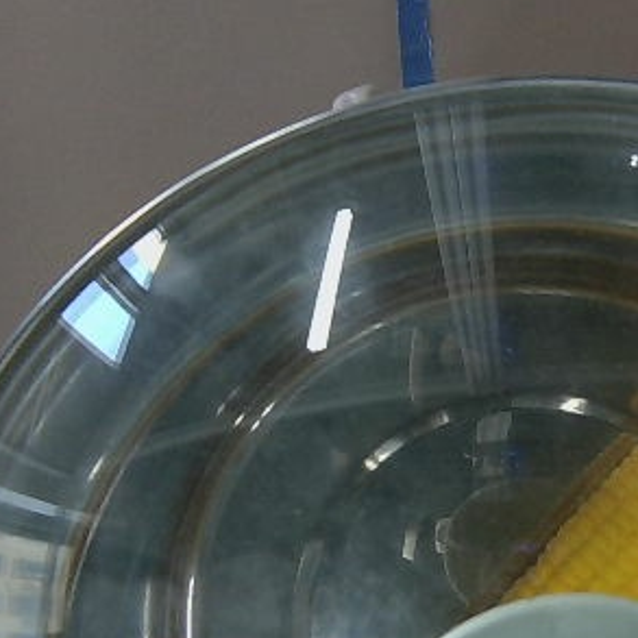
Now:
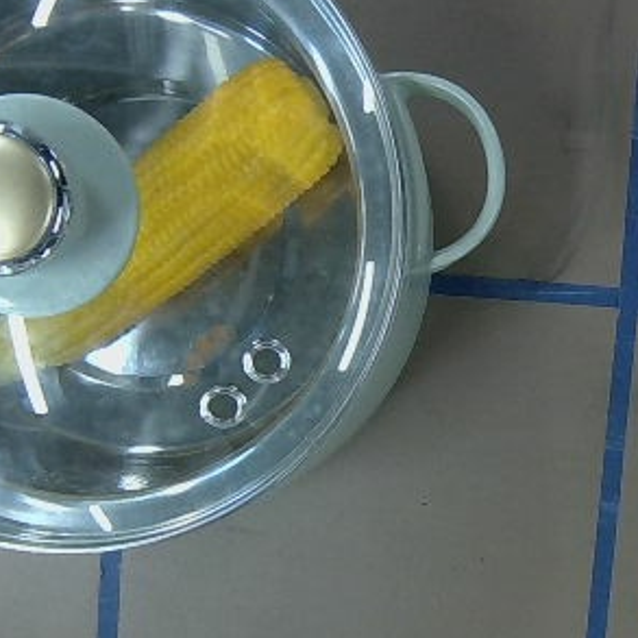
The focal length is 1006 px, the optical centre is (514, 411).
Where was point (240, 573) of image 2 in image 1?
out of view
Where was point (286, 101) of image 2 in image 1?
out of view
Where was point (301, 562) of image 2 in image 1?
out of view
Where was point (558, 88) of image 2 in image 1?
out of view
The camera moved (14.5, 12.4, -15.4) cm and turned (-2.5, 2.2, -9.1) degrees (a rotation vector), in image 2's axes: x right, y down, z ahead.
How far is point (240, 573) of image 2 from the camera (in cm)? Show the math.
Same point in image 1: out of view, so can't triangulate
Depth ≈ 50.2 cm
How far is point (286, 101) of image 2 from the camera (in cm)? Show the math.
Same point in image 1: out of view, so can't triangulate
Depth ≈ 38.4 cm
